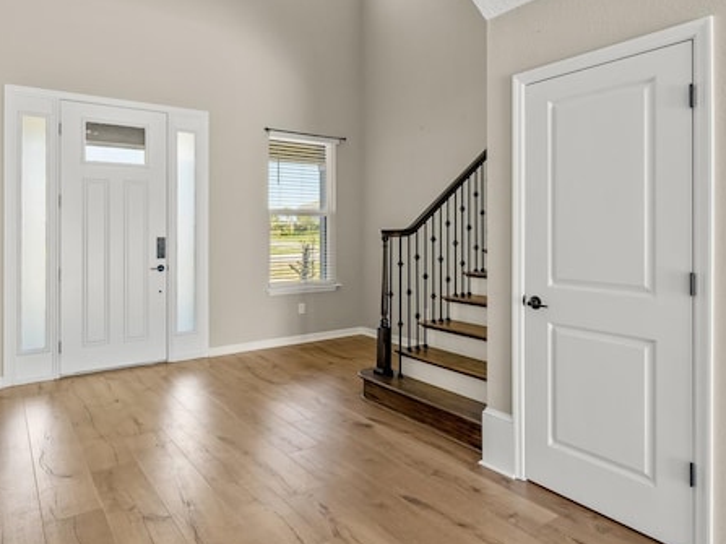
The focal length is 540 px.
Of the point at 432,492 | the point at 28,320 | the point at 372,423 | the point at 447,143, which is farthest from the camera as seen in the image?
the point at 447,143

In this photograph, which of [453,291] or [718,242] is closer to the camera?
[718,242]

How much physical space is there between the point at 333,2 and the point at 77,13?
110 inches

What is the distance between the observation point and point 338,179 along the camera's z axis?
617 cm

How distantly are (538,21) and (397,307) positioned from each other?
382 centimetres

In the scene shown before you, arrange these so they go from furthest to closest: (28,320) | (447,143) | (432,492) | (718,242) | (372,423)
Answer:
(447,143), (28,320), (372,423), (432,492), (718,242)

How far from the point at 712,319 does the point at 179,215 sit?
4.39m

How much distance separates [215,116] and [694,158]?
4.33 metres

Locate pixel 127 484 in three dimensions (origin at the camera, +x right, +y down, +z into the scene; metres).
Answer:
(-1.17, 1.05, 2.69)

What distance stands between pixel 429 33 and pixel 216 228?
294 centimetres

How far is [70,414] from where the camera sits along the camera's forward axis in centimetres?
370

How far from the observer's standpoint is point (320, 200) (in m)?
6.16

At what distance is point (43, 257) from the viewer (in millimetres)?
4456

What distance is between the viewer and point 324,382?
4481 millimetres

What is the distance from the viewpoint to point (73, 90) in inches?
176

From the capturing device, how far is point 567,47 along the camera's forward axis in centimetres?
246

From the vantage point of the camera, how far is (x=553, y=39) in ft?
8.26

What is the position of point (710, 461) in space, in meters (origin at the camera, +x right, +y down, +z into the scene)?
(1.28, 0.70, 2.04)

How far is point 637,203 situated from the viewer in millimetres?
2224

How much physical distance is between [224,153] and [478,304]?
9.77 feet

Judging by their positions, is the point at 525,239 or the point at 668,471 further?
the point at 525,239

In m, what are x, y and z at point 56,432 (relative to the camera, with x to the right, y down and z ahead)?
(-1.93, 1.01, 3.38)
